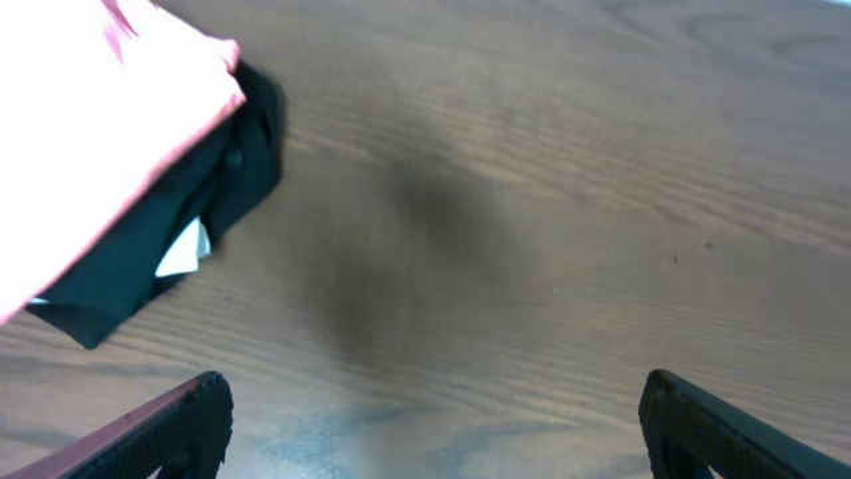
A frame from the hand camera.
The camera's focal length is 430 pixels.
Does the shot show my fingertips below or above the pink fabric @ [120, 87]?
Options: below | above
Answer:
below
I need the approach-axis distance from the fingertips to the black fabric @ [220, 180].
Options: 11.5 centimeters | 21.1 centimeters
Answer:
21.1 centimeters
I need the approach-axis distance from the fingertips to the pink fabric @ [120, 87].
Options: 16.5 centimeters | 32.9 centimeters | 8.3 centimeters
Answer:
16.5 centimeters
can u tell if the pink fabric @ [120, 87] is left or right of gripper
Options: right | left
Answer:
left
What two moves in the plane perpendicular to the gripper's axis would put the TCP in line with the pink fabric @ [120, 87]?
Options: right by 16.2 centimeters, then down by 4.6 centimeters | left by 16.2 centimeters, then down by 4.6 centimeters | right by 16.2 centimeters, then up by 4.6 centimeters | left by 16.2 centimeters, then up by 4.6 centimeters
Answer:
left by 16.2 centimeters, then up by 4.6 centimeters
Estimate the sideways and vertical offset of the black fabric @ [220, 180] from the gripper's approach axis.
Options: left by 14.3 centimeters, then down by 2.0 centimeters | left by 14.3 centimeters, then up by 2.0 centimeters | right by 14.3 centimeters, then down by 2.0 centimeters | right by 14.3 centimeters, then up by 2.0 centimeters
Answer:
left by 14.3 centimeters, then down by 2.0 centimeters
